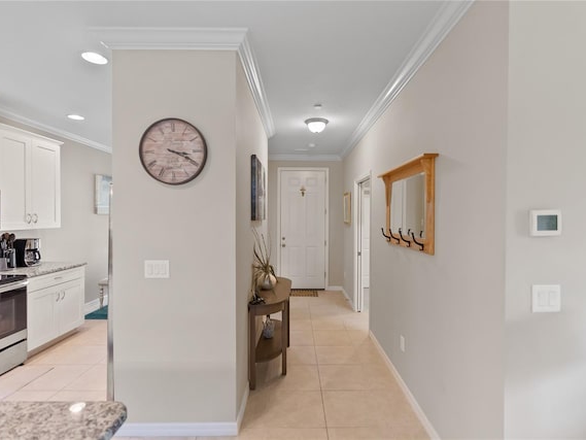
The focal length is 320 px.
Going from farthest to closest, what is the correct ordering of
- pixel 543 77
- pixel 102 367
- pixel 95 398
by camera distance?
pixel 102 367, pixel 95 398, pixel 543 77

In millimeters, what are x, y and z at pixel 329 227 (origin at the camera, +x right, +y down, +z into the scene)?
(676, 135, 5892)

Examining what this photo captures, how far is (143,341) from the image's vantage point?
2056 mm

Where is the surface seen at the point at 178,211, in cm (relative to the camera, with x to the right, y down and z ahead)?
(-72, -5, 205)

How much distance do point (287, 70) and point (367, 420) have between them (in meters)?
2.60

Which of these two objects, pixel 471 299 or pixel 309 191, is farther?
pixel 309 191

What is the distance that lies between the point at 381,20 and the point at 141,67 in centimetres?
148

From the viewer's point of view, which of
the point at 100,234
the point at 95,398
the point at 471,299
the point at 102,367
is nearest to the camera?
the point at 471,299

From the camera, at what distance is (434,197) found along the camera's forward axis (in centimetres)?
198

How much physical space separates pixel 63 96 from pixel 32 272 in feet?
5.74

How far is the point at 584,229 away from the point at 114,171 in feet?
8.19

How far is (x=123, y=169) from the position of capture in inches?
80.9

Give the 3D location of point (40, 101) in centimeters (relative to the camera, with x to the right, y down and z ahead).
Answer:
(-242, -114, 314)

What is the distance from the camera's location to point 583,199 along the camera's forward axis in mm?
1295

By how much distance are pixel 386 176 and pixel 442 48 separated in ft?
3.86

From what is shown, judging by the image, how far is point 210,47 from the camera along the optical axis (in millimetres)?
1993

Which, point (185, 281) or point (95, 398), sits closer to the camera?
point (185, 281)

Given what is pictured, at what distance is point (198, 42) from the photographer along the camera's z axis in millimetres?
1972

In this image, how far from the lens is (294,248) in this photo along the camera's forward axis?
19.4 feet

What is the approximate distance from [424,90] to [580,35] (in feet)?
2.94

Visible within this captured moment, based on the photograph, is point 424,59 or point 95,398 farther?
point 95,398

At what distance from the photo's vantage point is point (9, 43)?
2104mm

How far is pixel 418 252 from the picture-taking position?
2.22 metres
